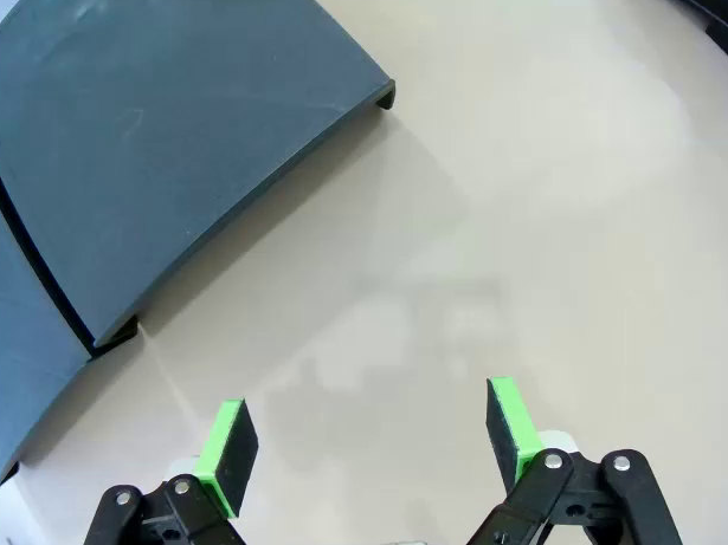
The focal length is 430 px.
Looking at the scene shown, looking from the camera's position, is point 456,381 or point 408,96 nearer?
point 456,381

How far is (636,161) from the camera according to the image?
0.23 meters

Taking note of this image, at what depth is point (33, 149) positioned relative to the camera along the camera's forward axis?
0.20 metres

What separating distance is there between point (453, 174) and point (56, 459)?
38.8 cm

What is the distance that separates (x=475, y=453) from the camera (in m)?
0.23

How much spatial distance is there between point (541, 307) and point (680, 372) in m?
0.11

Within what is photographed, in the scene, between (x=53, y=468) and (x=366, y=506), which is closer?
(x=366, y=506)

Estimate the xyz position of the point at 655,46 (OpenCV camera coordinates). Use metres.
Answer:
(0.215, -0.168, 0.234)

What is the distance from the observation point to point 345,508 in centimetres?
23.7

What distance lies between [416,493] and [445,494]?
0.02m

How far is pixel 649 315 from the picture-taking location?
219 mm

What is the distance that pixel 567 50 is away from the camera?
0.803 ft

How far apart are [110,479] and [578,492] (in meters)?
0.33

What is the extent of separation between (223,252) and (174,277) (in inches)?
1.59

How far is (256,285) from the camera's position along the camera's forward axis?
0.26 m

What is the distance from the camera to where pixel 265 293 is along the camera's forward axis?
0.26m

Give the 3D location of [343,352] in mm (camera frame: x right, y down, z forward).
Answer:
(-12, 47, 248)

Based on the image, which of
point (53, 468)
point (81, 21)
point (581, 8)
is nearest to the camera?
point (81, 21)

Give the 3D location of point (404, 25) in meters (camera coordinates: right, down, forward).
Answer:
(0.028, -0.173, 0.265)

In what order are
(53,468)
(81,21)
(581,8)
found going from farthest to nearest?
1. (53,468)
2. (581,8)
3. (81,21)

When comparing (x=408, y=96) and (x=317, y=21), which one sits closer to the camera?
(x=317, y=21)

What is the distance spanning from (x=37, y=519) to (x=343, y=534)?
0.32m

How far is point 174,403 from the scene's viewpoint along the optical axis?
10.32 inches
